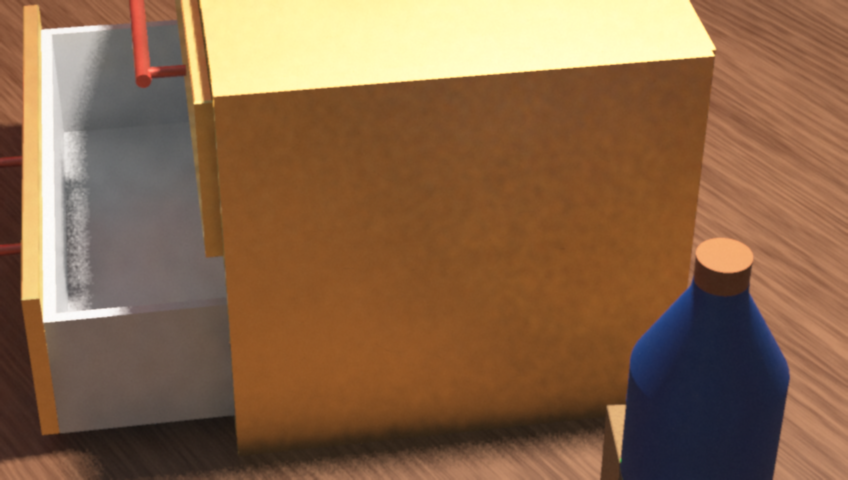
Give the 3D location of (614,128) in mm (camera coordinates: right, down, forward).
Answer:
(122, -71, 1197)

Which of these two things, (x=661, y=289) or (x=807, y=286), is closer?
(x=661, y=289)

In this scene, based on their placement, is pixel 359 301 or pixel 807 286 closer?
pixel 359 301

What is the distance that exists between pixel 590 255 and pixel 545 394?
0.123 m

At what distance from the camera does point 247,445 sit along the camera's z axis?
4.291 feet

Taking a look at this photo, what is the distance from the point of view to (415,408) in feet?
4.308

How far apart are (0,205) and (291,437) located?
0.388 meters

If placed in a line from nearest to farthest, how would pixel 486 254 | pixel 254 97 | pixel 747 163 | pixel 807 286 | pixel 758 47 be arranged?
pixel 254 97 < pixel 486 254 < pixel 807 286 < pixel 747 163 < pixel 758 47

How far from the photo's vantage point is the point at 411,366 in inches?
50.75

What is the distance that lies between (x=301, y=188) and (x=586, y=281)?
0.214m

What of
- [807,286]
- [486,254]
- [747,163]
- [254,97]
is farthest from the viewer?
[747,163]

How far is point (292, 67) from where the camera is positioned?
1161 mm

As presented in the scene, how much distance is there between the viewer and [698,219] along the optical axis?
1541 millimetres

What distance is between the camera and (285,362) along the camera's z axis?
1268mm

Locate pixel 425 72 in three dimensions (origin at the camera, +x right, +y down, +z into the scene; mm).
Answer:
(1, -103, 1157)

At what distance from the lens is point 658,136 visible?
120.6cm

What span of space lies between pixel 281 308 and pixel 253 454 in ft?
0.430

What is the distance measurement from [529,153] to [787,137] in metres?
0.509

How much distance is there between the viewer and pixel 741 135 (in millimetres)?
1641

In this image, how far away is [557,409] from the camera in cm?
133.6

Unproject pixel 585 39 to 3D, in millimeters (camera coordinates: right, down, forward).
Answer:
(103, -127, 1191)

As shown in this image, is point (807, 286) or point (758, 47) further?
point (758, 47)

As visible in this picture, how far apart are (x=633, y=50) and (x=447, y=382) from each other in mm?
276
